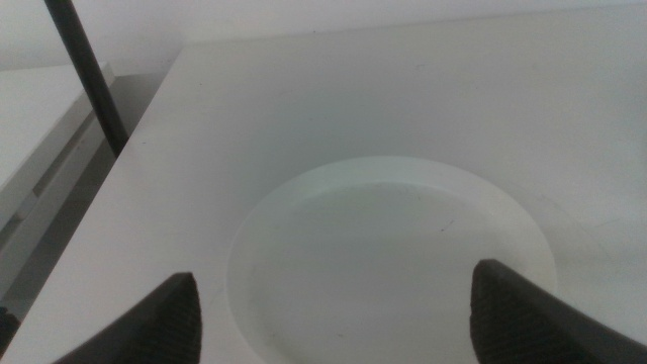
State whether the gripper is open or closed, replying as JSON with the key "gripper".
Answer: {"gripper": "open"}
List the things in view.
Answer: In view are a round white plate or shallow dish, a pale tabletop, a dark rod, a white surface with a slotted edge at the left, and two dark gripper fingers.
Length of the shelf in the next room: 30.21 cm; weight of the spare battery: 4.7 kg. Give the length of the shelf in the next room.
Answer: The shelf in the next room is 30.21 cm long.
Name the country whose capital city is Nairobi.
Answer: Kenya
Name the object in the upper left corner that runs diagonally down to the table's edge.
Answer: It is a thin dark rod or pole.
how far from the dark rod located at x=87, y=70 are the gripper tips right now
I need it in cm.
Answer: 35.8 centimeters
